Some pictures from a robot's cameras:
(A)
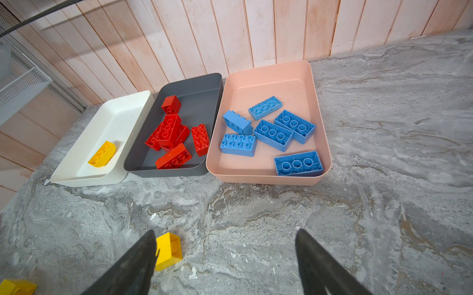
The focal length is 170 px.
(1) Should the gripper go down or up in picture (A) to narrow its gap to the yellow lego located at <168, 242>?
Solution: down
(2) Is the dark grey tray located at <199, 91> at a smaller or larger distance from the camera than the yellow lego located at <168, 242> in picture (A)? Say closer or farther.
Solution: farther
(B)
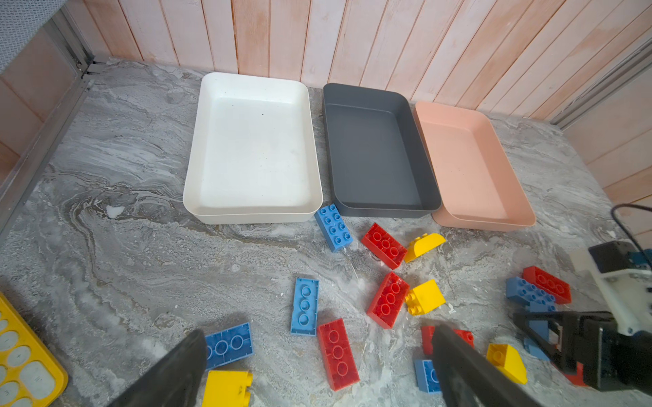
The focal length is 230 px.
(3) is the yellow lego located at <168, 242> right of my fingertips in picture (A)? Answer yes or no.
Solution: no
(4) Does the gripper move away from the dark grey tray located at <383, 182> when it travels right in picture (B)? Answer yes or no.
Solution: no
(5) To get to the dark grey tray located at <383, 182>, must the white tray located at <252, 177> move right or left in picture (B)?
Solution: right
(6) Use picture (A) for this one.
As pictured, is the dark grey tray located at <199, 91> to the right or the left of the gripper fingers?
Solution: left
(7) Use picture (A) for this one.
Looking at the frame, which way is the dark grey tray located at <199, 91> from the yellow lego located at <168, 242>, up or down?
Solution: up
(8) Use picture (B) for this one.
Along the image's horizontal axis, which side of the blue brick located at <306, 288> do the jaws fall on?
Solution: right
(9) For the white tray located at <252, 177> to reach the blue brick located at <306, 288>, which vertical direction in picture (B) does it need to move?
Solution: down
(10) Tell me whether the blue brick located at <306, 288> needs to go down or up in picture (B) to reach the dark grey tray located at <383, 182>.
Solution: up
